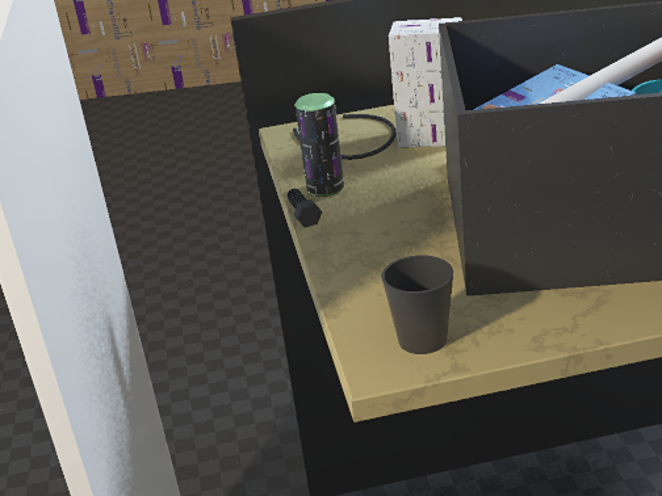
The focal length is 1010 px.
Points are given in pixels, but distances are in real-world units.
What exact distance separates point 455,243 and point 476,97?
0.699 feet

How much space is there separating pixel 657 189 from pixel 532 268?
0.156 meters

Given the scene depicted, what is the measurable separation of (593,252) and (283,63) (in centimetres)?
73.6

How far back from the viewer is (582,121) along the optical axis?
1.022 metres

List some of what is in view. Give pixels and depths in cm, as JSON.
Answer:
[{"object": "box", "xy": [418, 82], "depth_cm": 143.9}, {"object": "can", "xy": [319, 144], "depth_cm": 134.1}, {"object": "bolt", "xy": [304, 209], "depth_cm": 129.9}]

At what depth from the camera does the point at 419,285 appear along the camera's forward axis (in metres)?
1.068

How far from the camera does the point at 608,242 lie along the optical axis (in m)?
1.092

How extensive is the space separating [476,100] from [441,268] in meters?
0.359

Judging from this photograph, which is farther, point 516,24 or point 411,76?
point 411,76

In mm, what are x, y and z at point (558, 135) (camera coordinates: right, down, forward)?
(233, -115, 1031)

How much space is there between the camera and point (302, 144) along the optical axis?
1.355 m

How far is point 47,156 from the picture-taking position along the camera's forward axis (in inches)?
44.08

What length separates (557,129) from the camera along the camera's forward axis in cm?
102.7

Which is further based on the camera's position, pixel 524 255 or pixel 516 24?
pixel 516 24

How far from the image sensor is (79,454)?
3.117ft

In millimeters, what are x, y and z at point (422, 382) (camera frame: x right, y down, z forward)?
(92, 135, 1005)

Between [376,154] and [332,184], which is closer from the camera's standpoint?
[332,184]

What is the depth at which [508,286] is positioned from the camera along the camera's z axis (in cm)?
112.4
